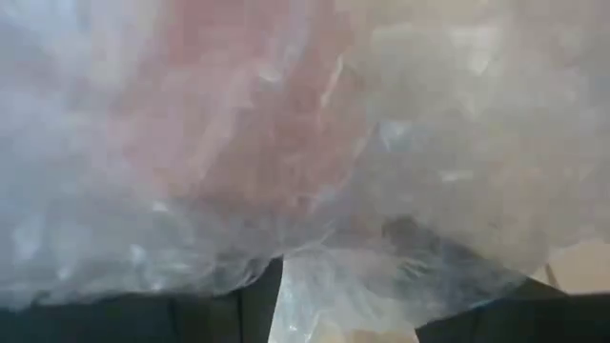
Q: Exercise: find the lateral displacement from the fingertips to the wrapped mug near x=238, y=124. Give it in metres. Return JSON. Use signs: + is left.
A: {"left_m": 0.046}
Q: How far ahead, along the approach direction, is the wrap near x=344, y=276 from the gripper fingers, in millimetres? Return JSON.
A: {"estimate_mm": 22}
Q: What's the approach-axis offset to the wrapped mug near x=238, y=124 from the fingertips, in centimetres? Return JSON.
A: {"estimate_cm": 6.9}
